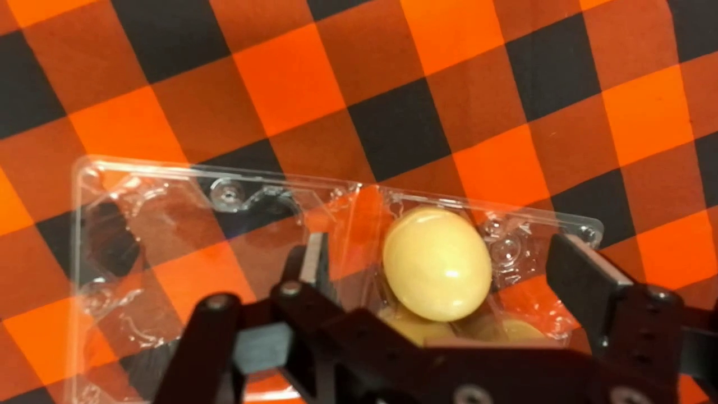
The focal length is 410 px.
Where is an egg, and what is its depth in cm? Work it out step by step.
Location: (435, 253)
Endpoints: (404, 215), (469, 313)
Size in pixels = √((469 - 404)² + (313 - 215)²) = 118 px
True size ≈ 4.8 cm
Depth = focal length × true size / size in pixels = 410 × 4.8 / 118 = 16.7 cm
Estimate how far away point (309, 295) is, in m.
0.11
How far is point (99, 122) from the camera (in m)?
0.19
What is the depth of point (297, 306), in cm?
10.9
